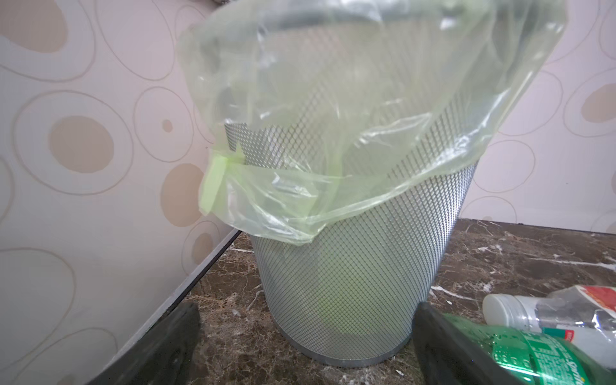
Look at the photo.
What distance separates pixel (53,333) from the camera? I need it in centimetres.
Approx. 22.6 centimetres.
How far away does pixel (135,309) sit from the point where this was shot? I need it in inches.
Approx. 12.0 inches.
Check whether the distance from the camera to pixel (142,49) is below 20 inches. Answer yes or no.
Yes.
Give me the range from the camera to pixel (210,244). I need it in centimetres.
Approx. 43.3 centimetres.
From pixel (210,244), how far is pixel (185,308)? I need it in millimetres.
Approx. 378 millimetres.
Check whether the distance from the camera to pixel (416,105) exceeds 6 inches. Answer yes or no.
No.
